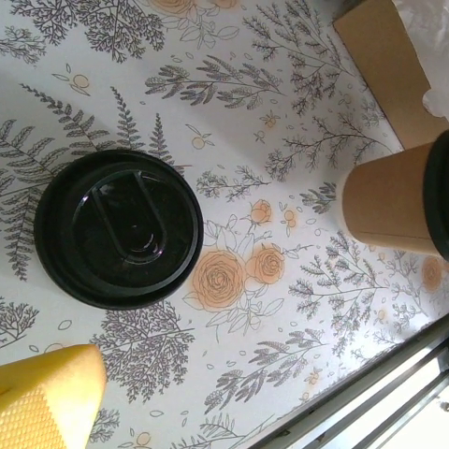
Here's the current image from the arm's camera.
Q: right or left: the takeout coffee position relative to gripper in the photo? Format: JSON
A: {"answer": "right"}
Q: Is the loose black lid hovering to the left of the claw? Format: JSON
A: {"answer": true}
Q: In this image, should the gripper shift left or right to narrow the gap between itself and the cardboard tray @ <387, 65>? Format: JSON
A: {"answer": "right"}
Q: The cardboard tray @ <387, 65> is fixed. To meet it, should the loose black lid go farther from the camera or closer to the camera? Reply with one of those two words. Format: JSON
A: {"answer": "farther"}
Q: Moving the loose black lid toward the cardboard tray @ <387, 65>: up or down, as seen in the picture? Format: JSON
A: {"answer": "up"}
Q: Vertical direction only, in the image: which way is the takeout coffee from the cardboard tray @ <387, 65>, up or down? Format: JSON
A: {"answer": "down"}
